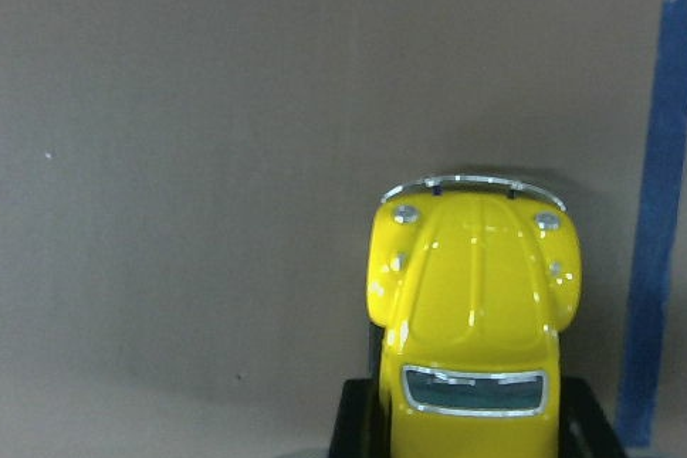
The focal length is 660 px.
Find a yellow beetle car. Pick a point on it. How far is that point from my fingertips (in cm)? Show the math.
Where the fingertips would meet: pixel (463, 417), depth ≈ 16.0 cm
Yellow beetle car: pixel (473, 261), depth ≈ 14.2 cm
Ahead = object depth - fingertip depth = 14.2 - 16.0 = -1.8 cm
Right of the fingertips ≈ 0.1 cm
Down from the fingertips ≈ -4.1 cm
Straight-line distance = √(ahead² + right² + down²) = √((-1.8)² + 0.1² + (-4.1)²) = 4.5 cm
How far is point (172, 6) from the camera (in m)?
0.167
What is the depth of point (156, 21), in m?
0.167
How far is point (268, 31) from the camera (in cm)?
16.8
